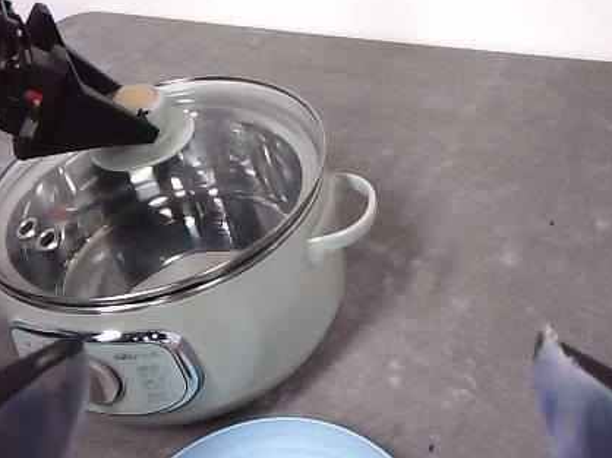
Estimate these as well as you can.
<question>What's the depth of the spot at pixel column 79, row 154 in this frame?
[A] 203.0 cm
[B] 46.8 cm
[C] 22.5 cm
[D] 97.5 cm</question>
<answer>B</answer>
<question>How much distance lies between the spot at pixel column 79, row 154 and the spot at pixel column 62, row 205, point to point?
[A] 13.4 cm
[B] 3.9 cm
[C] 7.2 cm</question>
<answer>B</answer>
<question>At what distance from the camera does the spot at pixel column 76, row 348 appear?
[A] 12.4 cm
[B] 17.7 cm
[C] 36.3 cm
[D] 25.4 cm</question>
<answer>A</answer>
